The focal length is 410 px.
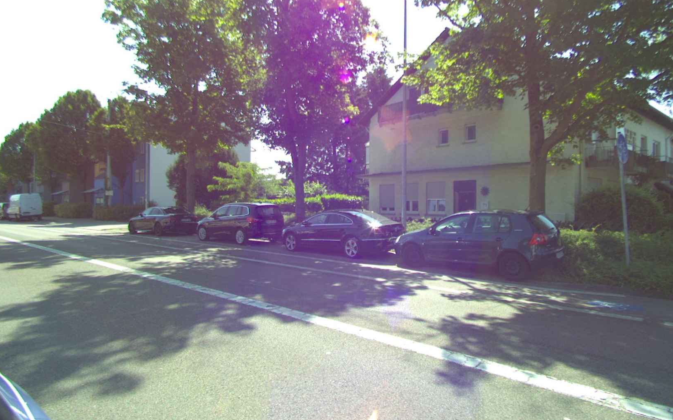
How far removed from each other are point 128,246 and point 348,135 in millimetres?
25724

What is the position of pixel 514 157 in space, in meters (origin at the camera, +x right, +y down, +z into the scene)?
(8.04, -2.31, 18.31)

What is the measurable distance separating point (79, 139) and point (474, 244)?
45.3 meters

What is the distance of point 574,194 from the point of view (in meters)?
16.4

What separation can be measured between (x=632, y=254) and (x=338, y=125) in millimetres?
11687

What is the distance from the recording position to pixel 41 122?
4357cm

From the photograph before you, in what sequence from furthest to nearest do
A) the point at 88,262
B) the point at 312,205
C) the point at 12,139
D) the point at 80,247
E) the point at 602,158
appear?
the point at 12,139
the point at 312,205
the point at 602,158
the point at 80,247
the point at 88,262

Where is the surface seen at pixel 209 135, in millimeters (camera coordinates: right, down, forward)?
(-7606, -4368, 24654)

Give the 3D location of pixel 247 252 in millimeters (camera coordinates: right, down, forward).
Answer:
(-3048, 1390, 14190)

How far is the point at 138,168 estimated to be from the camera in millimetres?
41661

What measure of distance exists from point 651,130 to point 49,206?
59.1 metres

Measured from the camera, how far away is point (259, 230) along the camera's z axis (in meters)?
15.6

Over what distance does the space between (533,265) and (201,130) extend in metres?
21.6

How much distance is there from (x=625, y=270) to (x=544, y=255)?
142cm

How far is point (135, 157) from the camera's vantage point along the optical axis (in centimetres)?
3736

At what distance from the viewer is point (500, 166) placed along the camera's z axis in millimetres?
17564

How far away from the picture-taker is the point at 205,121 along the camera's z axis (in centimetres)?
2492

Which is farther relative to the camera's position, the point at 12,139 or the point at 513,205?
the point at 12,139

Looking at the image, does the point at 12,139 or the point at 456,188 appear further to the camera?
the point at 12,139

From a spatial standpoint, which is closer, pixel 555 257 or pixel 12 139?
pixel 555 257

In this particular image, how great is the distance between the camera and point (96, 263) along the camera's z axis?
10.2 metres

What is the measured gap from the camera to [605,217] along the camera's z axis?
13.2 m

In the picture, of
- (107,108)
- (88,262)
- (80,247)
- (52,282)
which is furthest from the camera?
(107,108)
